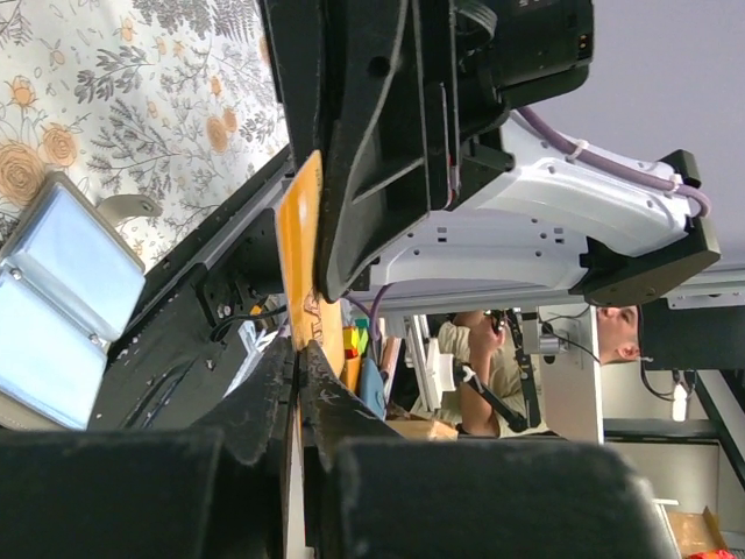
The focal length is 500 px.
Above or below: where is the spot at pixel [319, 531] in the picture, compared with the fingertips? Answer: below
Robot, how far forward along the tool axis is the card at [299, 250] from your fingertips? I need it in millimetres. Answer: 15 mm
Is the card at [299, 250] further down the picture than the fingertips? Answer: no
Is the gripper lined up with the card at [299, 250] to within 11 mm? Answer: no
